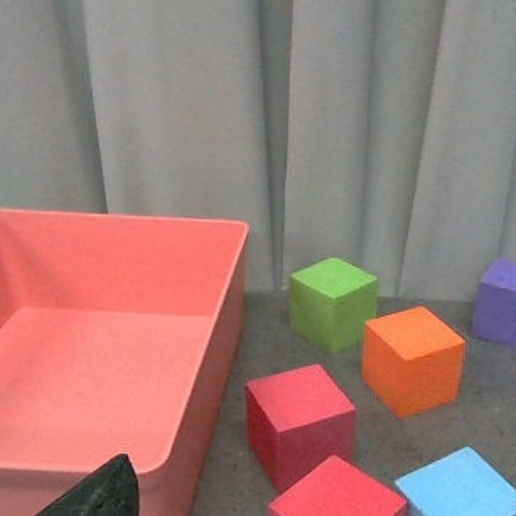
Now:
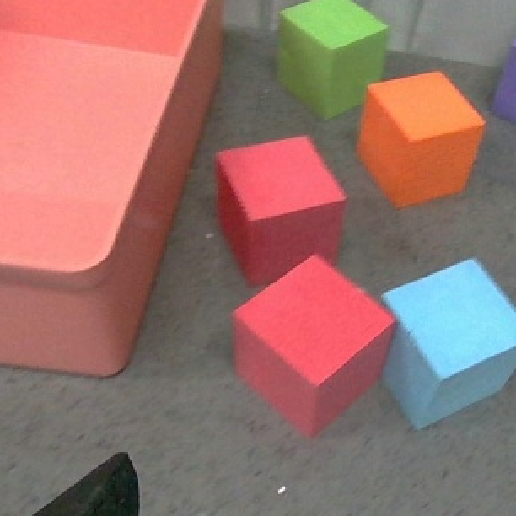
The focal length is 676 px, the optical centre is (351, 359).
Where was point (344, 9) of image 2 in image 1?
[341, 268]
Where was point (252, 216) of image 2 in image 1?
[278, 429]
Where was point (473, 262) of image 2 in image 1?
[469, 448]
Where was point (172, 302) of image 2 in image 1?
[212, 511]
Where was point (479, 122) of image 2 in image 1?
[460, 341]
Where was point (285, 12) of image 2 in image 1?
[294, 275]
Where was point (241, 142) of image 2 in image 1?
[265, 374]
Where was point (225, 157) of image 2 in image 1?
[253, 385]
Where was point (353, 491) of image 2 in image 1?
out of view
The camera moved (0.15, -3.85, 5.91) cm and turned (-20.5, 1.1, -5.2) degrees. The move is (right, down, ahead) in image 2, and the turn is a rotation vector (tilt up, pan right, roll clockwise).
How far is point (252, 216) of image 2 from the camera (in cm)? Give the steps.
In image 1: (278, 429)
Lens distortion: small
Without the rotation = (278, 429) rotated by (20.5, -1.1, 5.2) degrees = (267, 175)
Disparity in y = 175 - 216 = -41 px
Pixels from centre = 175 - 359 = -184 px
Depth = (focal length × move down - pixels from centre × move ahead) / disparity = (676 × (-3.85) - (-184) × 5.91) / (-41) = (-2602.6 - (-1087.44)) / (-41) = -1515.16 / (-41) = 37.0 cm
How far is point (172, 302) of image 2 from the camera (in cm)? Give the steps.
In image 1: (212, 511)
Lens distortion: small
Without the rotation = (212, 511) rotated by (20.5, -1.1, 5.2) degrees = (198, 253)
Disparity in y = 253 - 302 = -49 px
Pixels from centre = 253 - 359 = -106 px
Depth = (focal length × move down - pixels from centre × move ahead) / disparity = (676 × (-3.85) - (-106) × 5.91) / (-49) = (-2602.6 - (-626.46)) / (-49) = -1976.14 / (-49) = 40.3 cm
